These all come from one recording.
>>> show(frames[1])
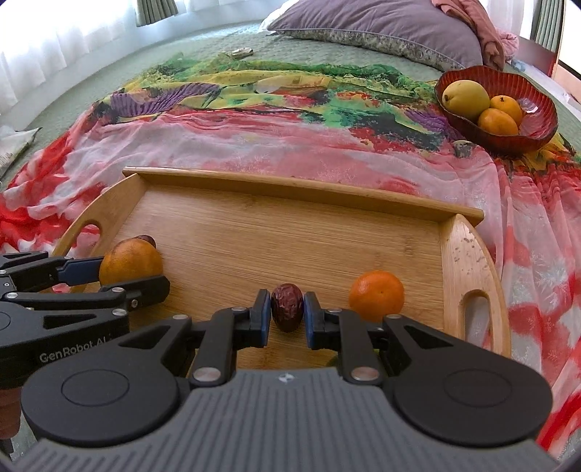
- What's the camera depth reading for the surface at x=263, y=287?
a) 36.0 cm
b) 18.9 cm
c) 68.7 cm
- b)
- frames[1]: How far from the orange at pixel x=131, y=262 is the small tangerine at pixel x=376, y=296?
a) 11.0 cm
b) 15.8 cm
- b)
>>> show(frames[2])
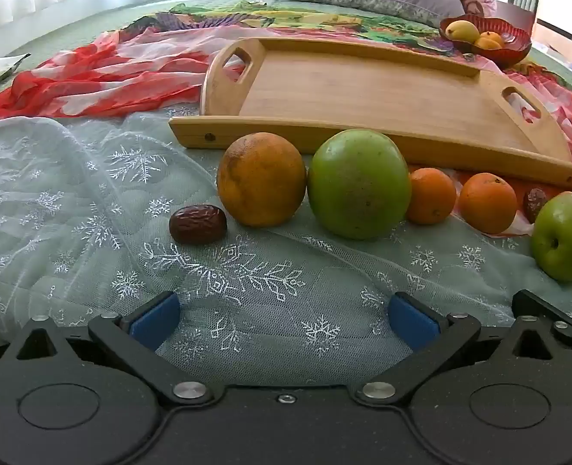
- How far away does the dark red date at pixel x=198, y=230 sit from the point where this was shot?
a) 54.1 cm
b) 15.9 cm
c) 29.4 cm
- b)
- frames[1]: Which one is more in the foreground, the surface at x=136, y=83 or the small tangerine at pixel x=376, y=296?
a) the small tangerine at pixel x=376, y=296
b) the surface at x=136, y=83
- a)
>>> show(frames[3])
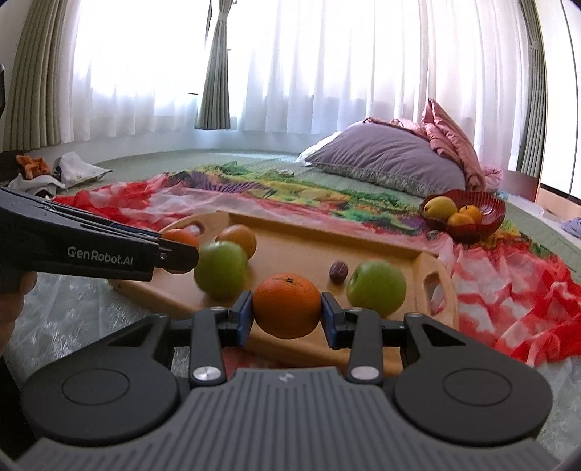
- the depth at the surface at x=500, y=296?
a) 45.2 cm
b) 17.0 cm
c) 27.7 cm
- c)
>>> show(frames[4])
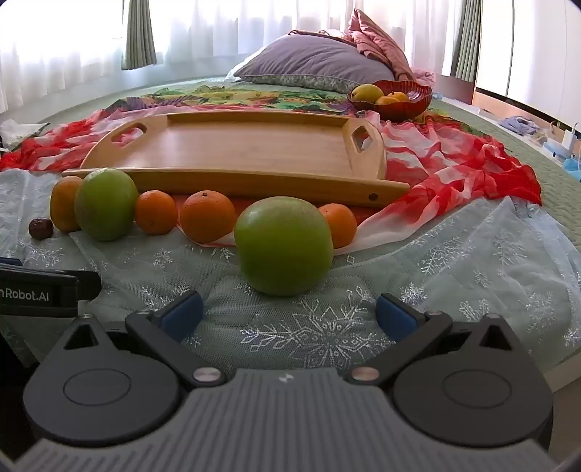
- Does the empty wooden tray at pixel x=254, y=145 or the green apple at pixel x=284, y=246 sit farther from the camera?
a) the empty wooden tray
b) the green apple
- a)
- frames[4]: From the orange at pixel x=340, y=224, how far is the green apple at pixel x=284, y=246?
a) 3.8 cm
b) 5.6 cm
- b)
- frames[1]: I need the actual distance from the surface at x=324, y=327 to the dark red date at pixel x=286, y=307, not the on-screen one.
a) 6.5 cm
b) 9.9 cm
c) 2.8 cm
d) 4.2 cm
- d)
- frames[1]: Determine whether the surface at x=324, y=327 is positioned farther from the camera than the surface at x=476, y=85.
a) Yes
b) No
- b)
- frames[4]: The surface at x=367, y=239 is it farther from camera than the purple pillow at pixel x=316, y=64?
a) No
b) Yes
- a)
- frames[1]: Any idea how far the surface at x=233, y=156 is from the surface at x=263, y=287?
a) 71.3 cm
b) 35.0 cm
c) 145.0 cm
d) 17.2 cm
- d)
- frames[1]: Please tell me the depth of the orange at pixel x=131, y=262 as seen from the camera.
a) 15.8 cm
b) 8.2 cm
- a)
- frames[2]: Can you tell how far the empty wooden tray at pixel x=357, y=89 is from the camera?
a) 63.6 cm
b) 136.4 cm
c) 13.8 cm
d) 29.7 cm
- d)
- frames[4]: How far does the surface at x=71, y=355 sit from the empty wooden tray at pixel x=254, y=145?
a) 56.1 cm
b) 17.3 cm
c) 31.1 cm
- c)
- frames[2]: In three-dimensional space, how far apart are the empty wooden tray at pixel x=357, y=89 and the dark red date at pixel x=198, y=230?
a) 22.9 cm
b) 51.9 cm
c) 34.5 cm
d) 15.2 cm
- a)
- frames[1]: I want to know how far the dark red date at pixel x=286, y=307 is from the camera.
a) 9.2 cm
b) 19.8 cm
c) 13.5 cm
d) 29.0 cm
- c)
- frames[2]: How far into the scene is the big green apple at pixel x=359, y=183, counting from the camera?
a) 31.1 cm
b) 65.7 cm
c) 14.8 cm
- c)
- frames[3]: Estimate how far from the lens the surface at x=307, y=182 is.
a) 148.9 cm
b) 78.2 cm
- b)
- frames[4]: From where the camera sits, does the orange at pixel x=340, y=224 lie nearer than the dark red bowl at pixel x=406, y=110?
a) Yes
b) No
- a)
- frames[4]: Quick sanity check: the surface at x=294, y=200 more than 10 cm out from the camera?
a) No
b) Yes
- b)
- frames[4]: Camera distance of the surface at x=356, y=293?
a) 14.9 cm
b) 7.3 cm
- a)
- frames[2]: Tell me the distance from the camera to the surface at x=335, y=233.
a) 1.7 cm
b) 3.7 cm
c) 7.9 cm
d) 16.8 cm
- d)
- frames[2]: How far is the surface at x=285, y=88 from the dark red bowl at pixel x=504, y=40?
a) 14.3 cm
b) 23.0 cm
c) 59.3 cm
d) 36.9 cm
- c)
